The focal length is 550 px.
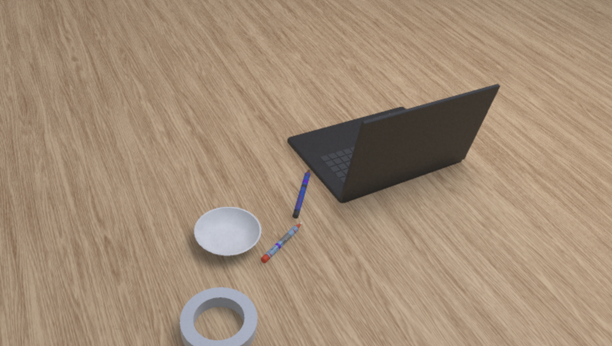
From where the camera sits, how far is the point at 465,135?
1142mm

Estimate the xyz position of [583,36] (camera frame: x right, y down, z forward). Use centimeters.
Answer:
(90.7, -44.5, 179.9)

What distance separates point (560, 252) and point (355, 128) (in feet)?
1.626

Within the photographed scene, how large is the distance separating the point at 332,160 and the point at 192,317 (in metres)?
0.472

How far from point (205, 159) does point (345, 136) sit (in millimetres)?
313

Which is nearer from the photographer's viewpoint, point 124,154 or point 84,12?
point 124,154

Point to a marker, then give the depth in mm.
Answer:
(301, 194), 1073 mm

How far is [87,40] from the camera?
1.472 meters

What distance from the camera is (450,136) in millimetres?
1112

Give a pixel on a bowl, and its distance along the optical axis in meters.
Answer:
(228,231), 0.993 meters

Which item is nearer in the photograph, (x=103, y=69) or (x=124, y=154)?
(x=124, y=154)

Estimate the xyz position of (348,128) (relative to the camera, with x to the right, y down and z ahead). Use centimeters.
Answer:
(9.6, -10.1, 125.7)

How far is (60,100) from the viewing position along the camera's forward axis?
1255mm

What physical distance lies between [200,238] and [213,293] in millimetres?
126

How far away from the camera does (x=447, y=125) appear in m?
1.075

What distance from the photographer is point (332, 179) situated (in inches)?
43.97

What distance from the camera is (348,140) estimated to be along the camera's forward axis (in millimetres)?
1223

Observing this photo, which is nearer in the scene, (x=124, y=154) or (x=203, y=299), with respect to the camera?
(x=203, y=299)

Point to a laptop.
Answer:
(393, 144)

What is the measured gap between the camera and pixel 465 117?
1087mm
